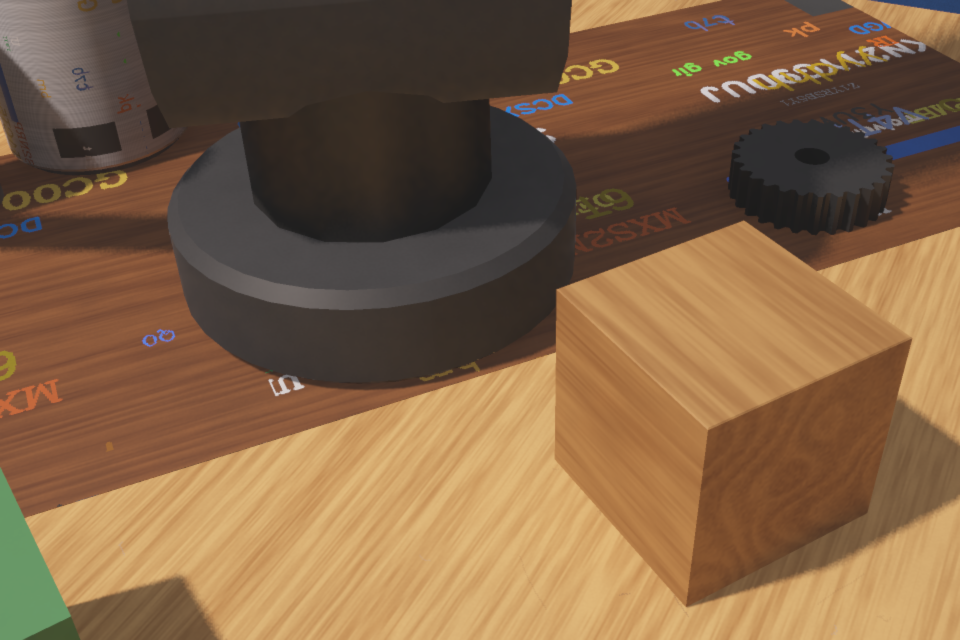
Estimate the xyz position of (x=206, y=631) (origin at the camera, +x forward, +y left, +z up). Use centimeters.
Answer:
(26.9, 6.6, -7.5)

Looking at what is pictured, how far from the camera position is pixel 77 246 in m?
0.405

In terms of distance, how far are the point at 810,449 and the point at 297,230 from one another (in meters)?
0.166

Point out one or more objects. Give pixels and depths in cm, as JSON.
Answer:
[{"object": "cube", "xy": [722, 404], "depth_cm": 24.0}]

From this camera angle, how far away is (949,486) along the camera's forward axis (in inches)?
11.77

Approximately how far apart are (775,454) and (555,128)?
0.240m

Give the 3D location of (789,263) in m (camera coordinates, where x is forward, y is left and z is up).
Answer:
(0.281, -0.077, 0.014)

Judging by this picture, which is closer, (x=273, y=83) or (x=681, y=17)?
(x=273, y=83)

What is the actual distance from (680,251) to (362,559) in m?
0.113

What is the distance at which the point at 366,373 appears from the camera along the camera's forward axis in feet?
1.090

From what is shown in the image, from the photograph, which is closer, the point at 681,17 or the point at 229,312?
the point at 229,312

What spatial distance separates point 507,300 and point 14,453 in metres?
0.148

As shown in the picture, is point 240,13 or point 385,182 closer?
point 240,13

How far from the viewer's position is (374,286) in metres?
0.319

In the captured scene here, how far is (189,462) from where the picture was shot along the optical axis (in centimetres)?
31.5

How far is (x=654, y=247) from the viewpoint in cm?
39.3

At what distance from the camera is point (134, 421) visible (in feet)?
1.081

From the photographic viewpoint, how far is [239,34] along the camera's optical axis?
282mm
